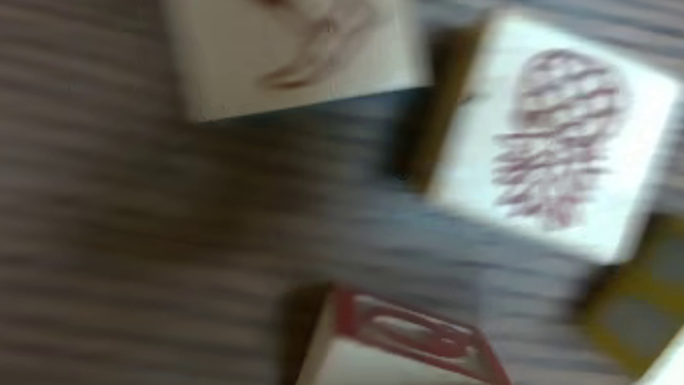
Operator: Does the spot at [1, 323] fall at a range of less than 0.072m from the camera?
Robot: No
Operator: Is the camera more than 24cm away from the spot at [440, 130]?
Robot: No
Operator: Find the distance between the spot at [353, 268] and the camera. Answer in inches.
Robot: About 4.8in
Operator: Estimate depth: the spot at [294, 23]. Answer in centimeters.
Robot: About 8.8cm
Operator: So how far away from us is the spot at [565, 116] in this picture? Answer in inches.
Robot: About 3.5in
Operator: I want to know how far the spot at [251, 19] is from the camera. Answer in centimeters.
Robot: About 8.8cm
